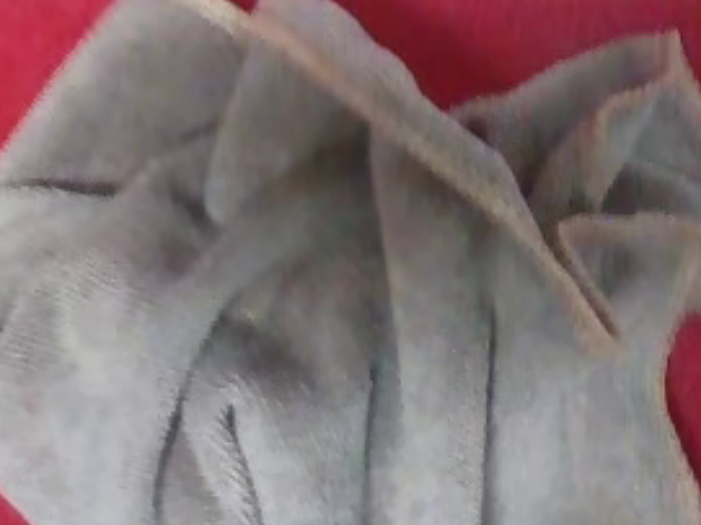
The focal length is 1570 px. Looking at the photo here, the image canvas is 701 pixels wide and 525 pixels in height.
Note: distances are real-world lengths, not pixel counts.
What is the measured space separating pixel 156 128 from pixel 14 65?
0.033 metres

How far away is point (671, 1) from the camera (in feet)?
1.191

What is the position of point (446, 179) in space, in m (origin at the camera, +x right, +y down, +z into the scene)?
(0.017, -0.015, 0.287)

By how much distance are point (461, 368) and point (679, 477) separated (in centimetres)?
6.8

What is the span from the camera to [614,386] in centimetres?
31.7

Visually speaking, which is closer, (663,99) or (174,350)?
(174,350)

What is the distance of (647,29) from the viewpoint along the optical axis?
1.187ft

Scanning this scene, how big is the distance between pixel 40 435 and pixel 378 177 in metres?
0.081

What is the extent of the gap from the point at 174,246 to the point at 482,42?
92 millimetres

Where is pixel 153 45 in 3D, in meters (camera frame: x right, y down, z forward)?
(-0.041, -0.046, 0.327)

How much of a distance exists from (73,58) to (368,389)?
3.69 inches

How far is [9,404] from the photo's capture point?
0.301 meters

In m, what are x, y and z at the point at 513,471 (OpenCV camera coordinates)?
(0.032, 0.041, 0.313)

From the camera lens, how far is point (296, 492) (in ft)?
0.969

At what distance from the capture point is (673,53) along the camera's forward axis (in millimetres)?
339

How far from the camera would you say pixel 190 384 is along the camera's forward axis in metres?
0.292

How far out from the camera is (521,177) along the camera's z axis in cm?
33.3

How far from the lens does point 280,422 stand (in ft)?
0.957

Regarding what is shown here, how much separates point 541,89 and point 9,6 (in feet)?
0.381
